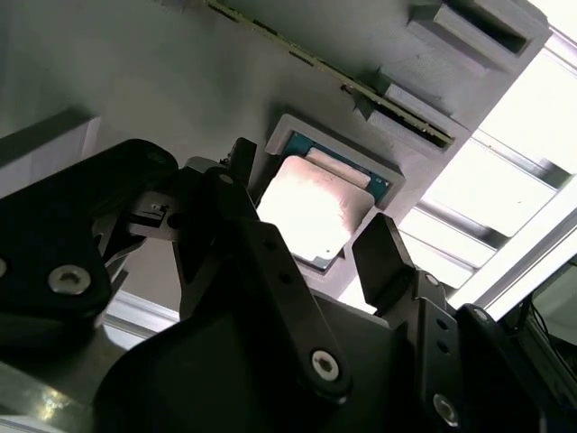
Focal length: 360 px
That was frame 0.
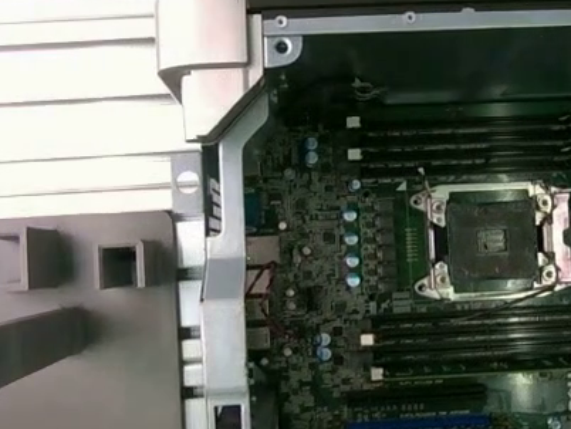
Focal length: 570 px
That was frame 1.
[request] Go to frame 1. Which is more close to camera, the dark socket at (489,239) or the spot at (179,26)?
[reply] the spot at (179,26)
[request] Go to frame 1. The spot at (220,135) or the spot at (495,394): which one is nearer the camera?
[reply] the spot at (220,135)
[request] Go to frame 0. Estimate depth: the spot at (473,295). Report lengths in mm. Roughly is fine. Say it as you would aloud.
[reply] two hundred one millimetres
